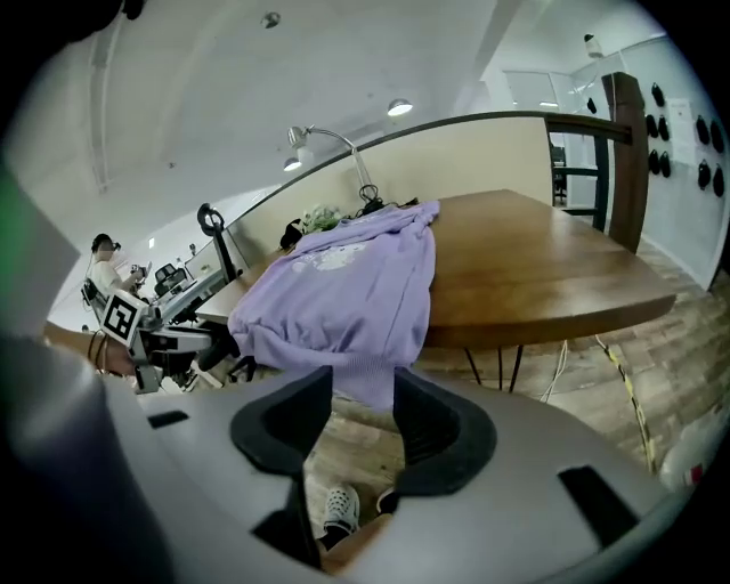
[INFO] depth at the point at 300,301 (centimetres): 21.5
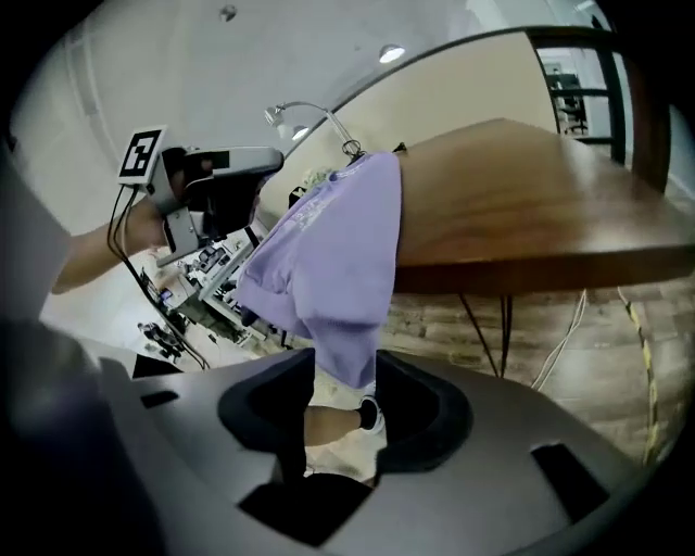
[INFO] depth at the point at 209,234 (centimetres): 15.5
